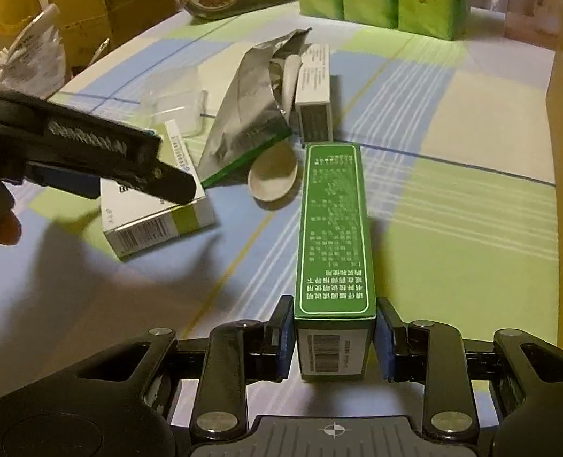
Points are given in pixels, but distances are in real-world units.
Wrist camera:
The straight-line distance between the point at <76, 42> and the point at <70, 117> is 48.2 in.
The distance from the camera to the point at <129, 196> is 9.6 in.
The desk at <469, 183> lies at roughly 9.8 in from the camera.
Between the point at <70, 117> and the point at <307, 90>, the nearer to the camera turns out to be the point at <70, 117>.
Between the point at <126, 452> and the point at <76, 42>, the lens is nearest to the point at <126, 452>.
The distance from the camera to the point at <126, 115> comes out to 15.3 in.
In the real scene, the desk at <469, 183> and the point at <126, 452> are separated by 10.1 in, point to point.
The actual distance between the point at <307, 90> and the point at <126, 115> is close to 8.2 in.
